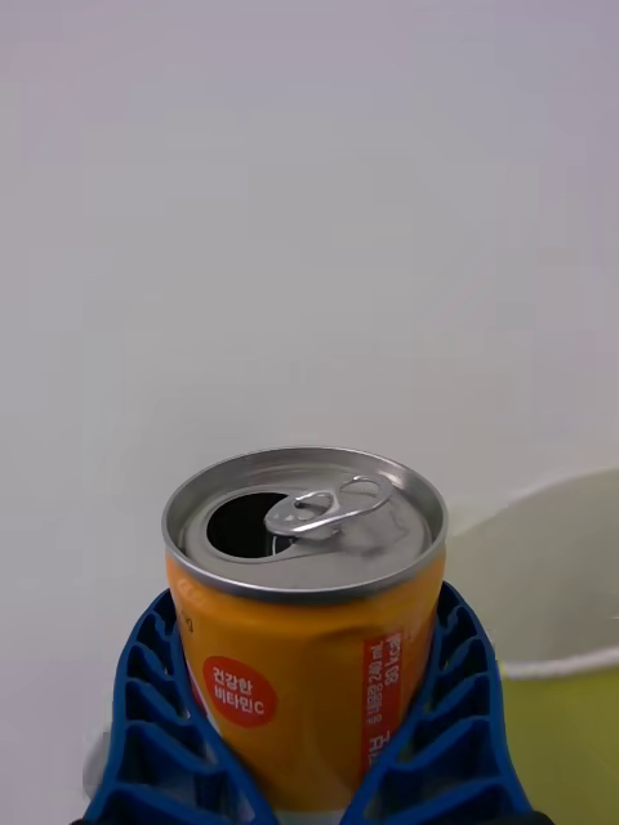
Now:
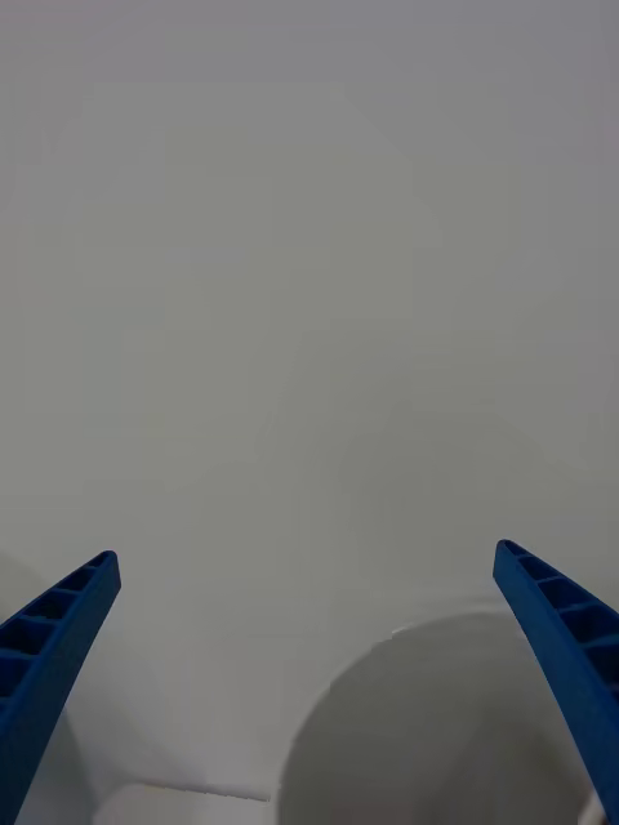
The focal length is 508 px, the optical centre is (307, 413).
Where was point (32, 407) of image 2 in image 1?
out of view
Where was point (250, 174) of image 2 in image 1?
[116, 243]
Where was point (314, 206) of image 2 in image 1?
[165, 270]
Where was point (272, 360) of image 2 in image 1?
[125, 390]
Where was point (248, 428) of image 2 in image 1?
[100, 452]
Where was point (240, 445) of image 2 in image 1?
[92, 469]
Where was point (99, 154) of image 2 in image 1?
out of view
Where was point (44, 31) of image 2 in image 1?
out of view
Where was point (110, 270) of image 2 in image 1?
out of view
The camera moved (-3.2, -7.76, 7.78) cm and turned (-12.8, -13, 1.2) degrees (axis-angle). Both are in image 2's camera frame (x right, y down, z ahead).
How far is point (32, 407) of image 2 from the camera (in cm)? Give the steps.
Match in image 1: out of view, so can't triangulate
Depth ≈ 47.3 cm
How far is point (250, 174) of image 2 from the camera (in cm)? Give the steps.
Match in image 1: (116, 243)
Lens distortion: small
With the camera's turn undone = (116, 243) rotated by (12.8, 13, -1.2) degrees = (222, 122)
Shift in y = 122 - 174 = -52 px
Pixels from centre = 122 - 413 = -291 px
Depth = (focal length * move down - pixels from centre * move ahead) / shift = (508 * (-7.76) - (-291) * 7.78) / (-52) = (-3942.08 - (-2263.98)) / (-52) = -1678.1 / (-52) = 32.3 cm
